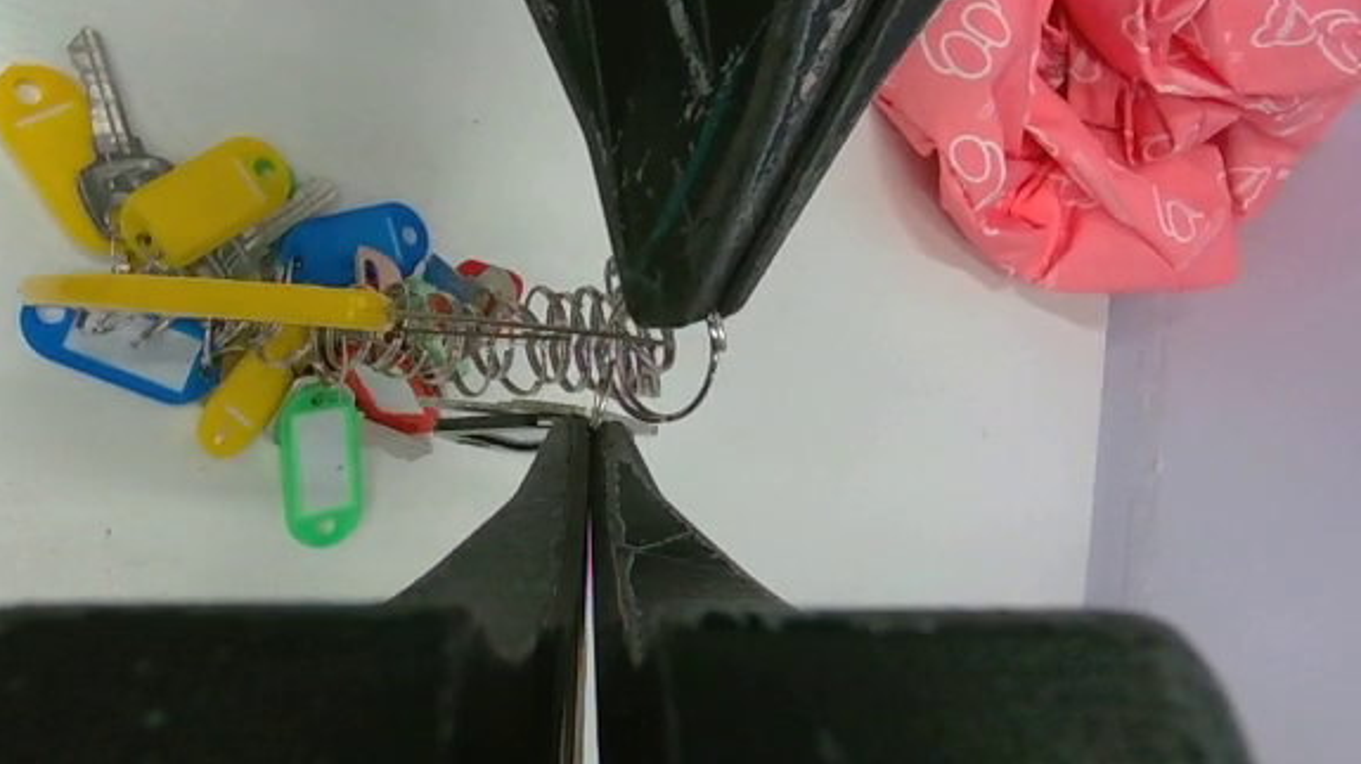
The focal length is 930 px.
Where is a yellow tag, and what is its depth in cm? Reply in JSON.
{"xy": [216, 195], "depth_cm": 23.9}
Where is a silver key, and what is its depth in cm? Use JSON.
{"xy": [121, 166], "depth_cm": 22.9}
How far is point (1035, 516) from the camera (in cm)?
55.4
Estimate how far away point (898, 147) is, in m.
0.457
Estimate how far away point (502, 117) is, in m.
0.307
